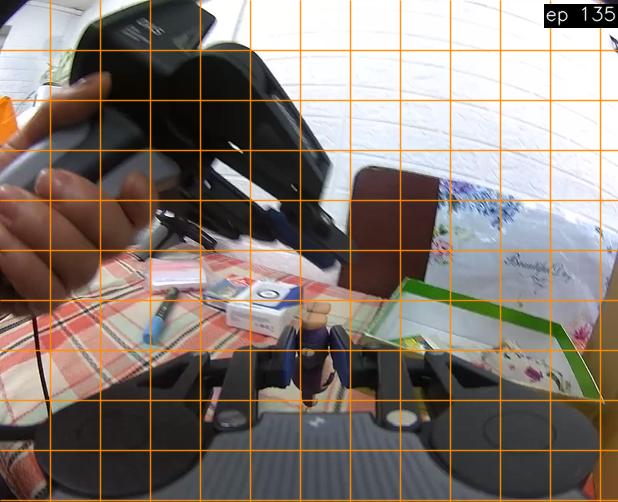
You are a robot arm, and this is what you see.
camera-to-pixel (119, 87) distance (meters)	0.078
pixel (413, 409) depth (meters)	0.060
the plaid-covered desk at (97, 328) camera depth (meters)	0.272
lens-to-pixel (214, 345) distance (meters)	0.310
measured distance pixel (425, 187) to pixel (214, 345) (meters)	0.433
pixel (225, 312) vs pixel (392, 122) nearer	pixel (225, 312)
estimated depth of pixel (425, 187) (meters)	0.487
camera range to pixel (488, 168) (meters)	0.455
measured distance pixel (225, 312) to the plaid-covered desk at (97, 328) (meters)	0.182
